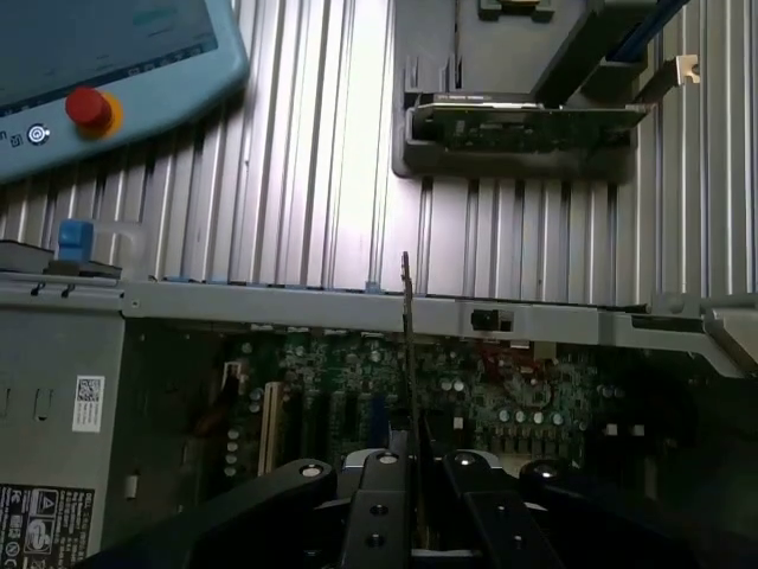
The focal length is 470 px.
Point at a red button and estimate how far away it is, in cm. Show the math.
Pixel: (90, 112)
Endpoints: (75, 124), (103, 96)
Size in pixels = √((103 - 75)² + (124 - 96)²) = 40 px
Physical size ≈ 2.9 cm
Depth = focal length × physical size / size in pixels = 470 × 2.9 / 40 = 34.1 cm
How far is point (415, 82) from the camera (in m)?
0.386
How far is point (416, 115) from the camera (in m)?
0.332
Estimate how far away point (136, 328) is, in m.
0.228
